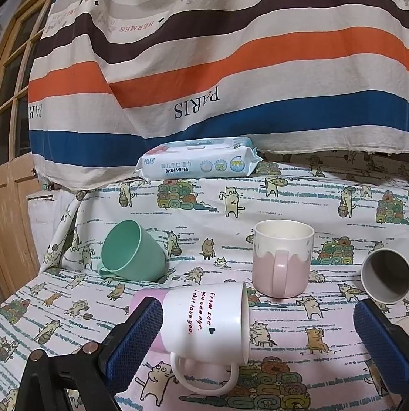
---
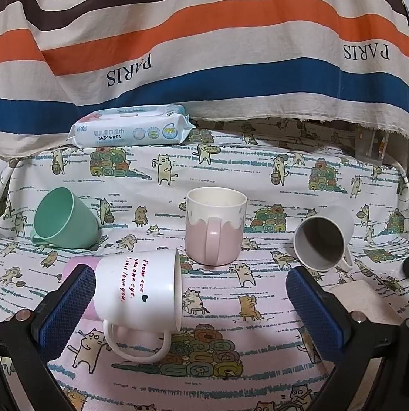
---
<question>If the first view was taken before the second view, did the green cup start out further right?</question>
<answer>yes</answer>
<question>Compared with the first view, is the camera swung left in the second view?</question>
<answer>no</answer>
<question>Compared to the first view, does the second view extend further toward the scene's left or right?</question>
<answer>right</answer>
